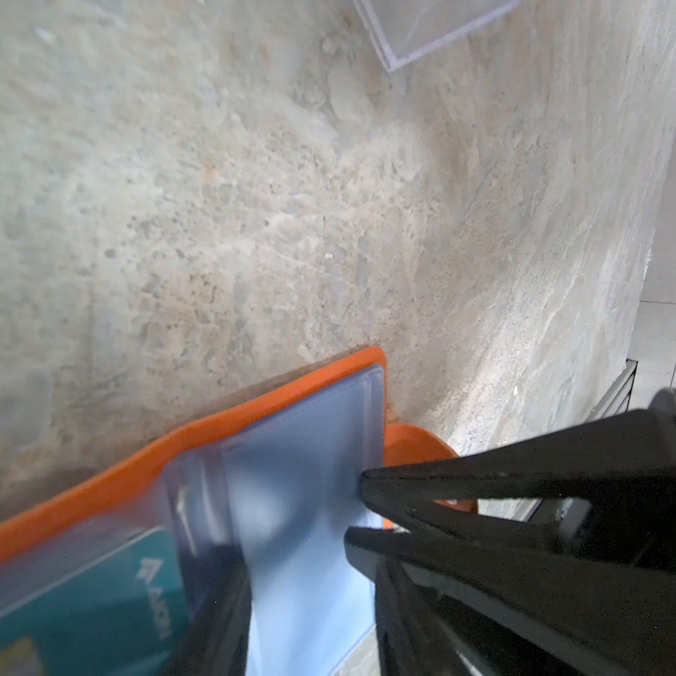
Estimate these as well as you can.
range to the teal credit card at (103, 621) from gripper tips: 47 mm
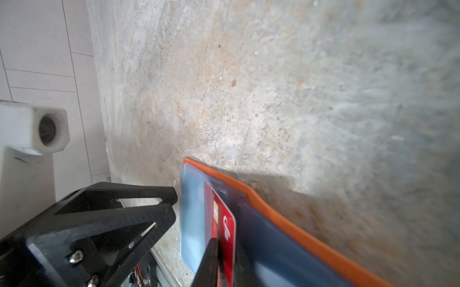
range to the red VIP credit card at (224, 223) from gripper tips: 14 mm
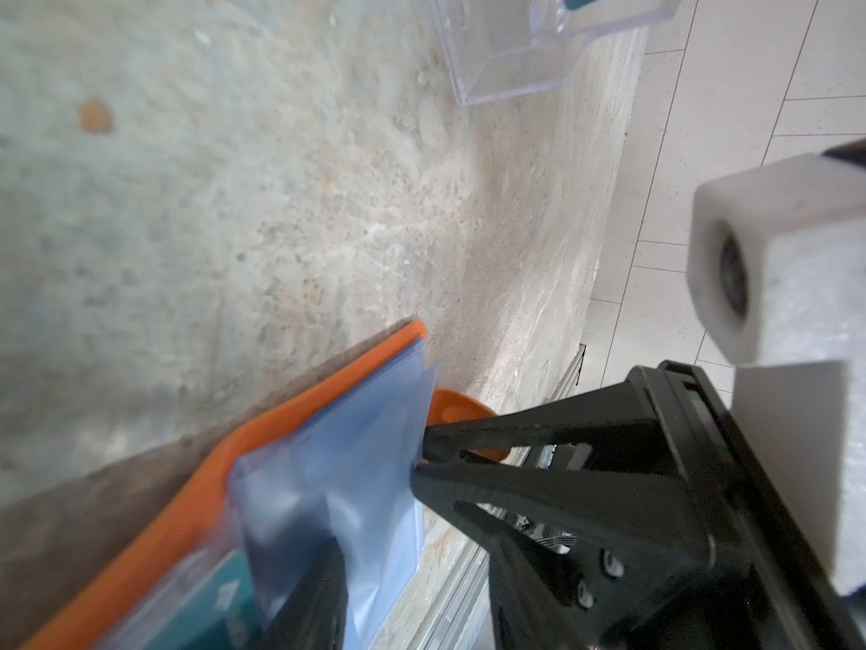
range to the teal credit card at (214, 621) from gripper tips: 46 mm
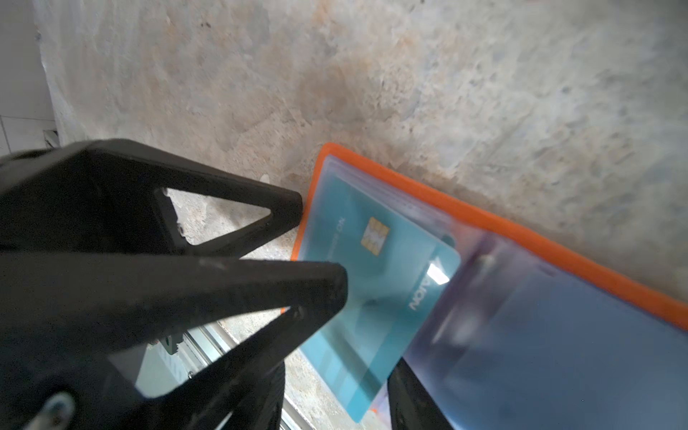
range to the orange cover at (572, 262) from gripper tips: 85 mm
